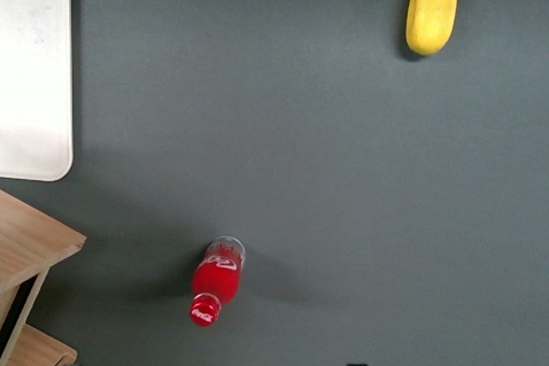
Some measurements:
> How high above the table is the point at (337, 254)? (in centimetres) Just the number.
0.0
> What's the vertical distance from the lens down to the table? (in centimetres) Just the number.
58.7
